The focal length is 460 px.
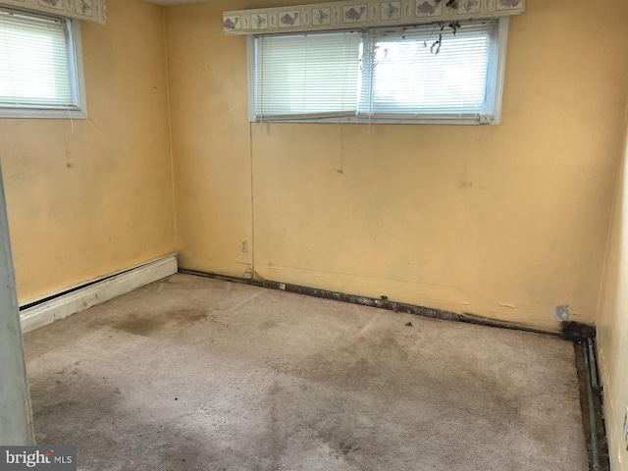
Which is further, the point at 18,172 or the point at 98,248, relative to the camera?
the point at 98,248

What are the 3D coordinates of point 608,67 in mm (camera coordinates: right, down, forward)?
(1749, -998, 2729)

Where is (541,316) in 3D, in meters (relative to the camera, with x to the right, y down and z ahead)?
(1.57, 0.56, 3.18)

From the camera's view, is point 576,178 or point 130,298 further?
point 130,298

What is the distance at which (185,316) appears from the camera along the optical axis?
3.39 metres

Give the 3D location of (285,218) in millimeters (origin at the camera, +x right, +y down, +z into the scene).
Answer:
(-243, -144, 3854)

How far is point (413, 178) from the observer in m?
3.35

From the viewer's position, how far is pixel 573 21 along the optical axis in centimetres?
276

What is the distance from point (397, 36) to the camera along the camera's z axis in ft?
10.4

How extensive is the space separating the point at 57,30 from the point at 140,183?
4.15 feet

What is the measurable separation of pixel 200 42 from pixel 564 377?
3.59 meters

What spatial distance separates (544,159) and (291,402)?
2185 mm

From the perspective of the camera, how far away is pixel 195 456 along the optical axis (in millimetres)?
1963

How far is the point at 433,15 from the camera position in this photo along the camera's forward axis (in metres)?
2.97

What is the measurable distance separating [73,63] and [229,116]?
1.19 meters

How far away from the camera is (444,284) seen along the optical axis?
3416mm

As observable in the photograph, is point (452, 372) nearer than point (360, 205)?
Yes

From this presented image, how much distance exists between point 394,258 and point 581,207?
129 cm

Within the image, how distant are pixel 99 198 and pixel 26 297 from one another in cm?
89

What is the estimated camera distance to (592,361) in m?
2.74

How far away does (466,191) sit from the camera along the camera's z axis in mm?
3215
